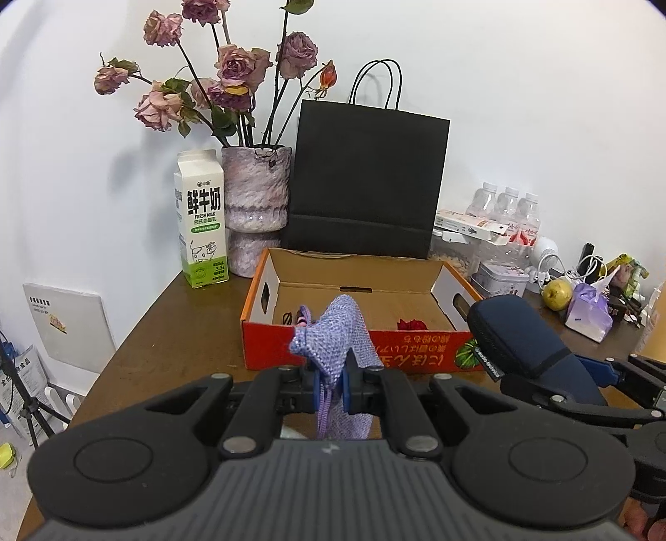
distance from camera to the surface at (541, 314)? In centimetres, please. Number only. 53.6
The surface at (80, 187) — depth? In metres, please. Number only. 0.573
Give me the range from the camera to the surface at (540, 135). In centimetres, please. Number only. 54.5
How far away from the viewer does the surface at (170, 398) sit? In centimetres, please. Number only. 7.5
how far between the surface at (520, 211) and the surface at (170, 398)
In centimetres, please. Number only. 74.5
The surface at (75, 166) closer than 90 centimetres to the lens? Yes.
